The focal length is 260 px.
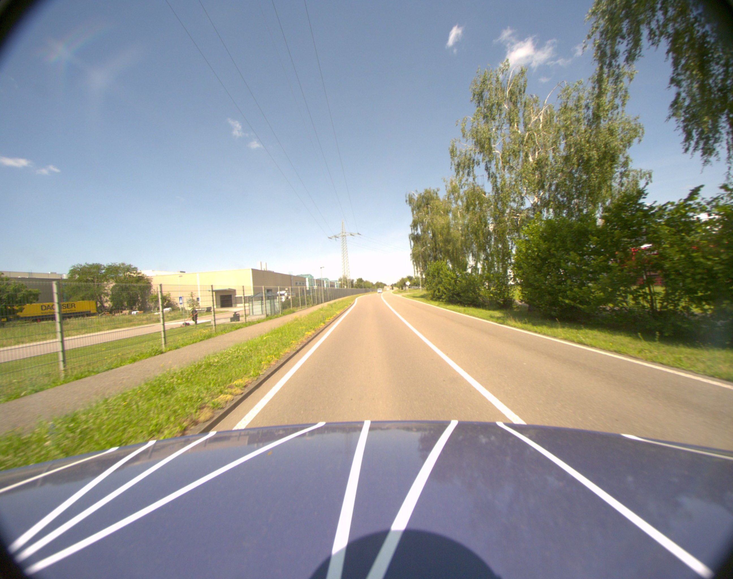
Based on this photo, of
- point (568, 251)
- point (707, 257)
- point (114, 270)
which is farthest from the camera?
point (114, 270)

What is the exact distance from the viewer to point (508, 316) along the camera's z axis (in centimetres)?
1263

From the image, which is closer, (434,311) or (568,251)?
(568,251)

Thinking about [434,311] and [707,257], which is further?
[434,311]

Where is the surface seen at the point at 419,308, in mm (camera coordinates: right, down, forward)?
(3913, 1240, 19593)

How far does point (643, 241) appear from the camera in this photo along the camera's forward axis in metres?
7.37

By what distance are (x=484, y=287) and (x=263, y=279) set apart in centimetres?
7164

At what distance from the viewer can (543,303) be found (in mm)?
10197

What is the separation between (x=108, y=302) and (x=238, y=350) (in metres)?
3.20

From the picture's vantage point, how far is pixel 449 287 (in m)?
21.4

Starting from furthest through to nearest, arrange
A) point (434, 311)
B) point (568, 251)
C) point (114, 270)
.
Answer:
point (114, 270), point (434, 311), point (568, 251)

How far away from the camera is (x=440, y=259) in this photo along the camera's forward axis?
3173cm

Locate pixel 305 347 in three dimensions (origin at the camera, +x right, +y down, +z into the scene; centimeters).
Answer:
(-178, 158, 735)

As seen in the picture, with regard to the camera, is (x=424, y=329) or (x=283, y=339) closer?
(x=283, y=339)

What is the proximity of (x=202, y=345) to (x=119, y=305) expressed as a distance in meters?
2.69

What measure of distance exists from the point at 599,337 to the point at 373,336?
6.56m

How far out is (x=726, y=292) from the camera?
520 cm

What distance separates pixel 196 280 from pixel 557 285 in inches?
3262

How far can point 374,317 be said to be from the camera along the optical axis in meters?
15.0

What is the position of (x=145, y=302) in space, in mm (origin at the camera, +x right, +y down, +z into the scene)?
(-6345, 293, 7335)

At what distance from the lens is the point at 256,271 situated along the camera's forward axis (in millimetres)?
73232

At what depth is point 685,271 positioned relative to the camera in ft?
19.2

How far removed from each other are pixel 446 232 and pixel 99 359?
25328 millimetres
